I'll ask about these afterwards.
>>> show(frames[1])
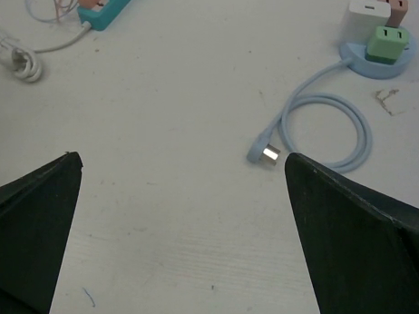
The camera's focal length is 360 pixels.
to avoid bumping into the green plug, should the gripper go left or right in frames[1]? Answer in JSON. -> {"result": "left"}
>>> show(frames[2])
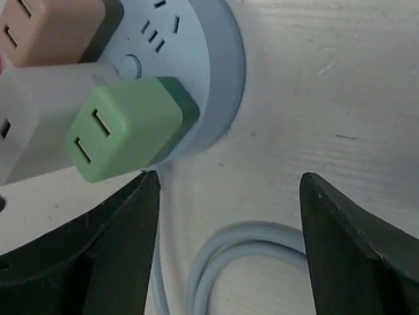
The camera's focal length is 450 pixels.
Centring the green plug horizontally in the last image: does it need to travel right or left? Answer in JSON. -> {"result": "right"}
